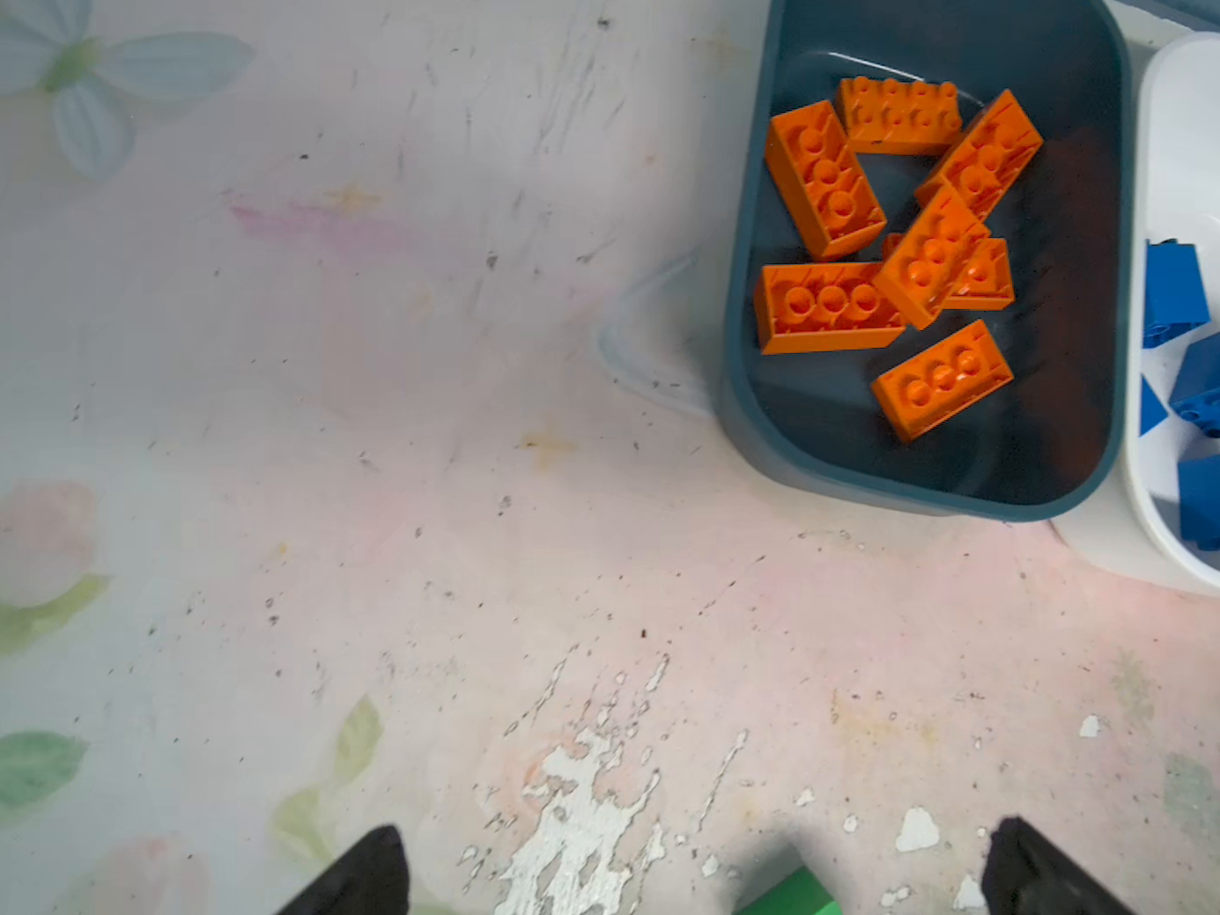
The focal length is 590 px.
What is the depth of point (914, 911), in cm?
26.1
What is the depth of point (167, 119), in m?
0.250
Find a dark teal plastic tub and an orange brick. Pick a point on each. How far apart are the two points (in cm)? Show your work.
Dark teal plastic tub: at (906, 3), depth ≈ 28.8 cm
Orange brick: at (818, 180), depth ≈ 27.7 cm
Gap across the image ≈ 9.7 cm
Depth gap = 28.8 - 27.7 = 1.1 cm
Total distance = √(gap across the image² + depth gap²) = √(9.7² + 1.1²) = 9.8 cm
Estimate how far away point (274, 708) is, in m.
0.227
